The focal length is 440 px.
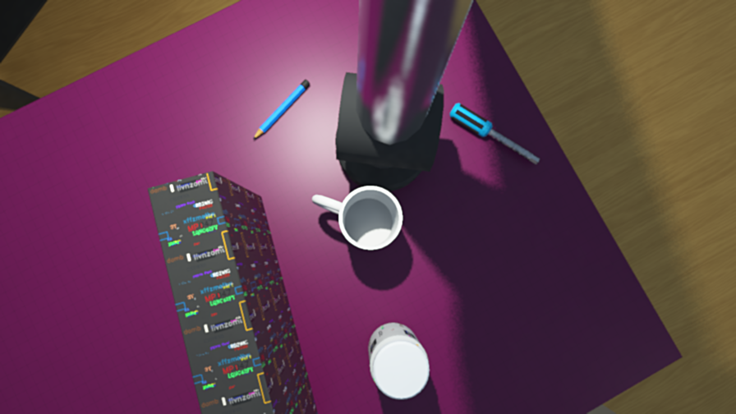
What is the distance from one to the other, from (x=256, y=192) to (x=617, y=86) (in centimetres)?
135.4

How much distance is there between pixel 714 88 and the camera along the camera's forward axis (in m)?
1.44

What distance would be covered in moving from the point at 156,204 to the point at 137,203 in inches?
8.54

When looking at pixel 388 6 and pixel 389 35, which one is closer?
pixel 388 6

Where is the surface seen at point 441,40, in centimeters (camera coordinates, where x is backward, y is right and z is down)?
(-26.0, 4.3, -9.8)

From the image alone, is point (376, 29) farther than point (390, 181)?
No

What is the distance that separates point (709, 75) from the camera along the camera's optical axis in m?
1.45

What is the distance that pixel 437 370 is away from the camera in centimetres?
53.5

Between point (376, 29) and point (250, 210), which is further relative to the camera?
point (250, 210)

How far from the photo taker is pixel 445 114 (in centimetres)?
56.4

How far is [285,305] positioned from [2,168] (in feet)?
1.29

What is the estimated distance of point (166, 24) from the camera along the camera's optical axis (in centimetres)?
141.7

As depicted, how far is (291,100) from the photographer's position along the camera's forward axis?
1.813 ft

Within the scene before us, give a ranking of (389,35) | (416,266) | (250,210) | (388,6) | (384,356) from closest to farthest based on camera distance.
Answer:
(388,6), (389,35), (384,356), (250,210), (416,266)

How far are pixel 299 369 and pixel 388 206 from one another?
21.3cm

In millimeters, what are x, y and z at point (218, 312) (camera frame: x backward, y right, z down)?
(-353, -120, 85)

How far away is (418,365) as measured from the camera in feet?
1.43

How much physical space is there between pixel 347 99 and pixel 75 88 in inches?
15.16

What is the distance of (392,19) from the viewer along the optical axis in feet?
0.79

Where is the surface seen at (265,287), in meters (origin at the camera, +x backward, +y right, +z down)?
(-0.437, -0.102, 0.081)

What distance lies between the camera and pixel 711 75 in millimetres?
1446

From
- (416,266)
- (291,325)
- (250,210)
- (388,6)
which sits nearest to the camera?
(388,6)

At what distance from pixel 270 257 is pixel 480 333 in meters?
0.27
